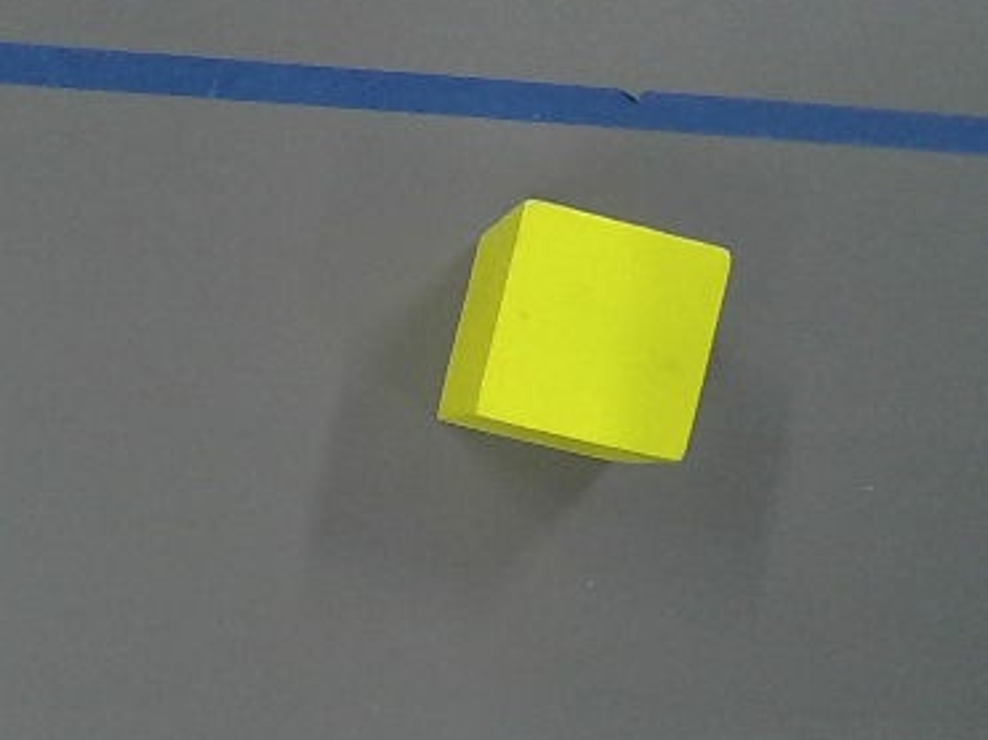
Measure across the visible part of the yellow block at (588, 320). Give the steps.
Physical size: about 5.1 cm
Edge pixels: (558, 445), (612, 223)
Size in the image = sqrt((612 - 558)^2 + (445 - 223)^2) = 228 px
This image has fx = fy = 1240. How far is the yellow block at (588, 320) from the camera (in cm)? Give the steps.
Distance = focal length * physical size / size in the image = 1240 * 5.1 / 228 = 27.7 cm
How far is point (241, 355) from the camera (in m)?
0.32
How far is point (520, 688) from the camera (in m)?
0.33
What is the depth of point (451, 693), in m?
0.33
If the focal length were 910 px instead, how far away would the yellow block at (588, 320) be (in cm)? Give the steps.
Distance = focal length * physical size / size in the image = 910 * 5.1 / 228 = 20.4 cm
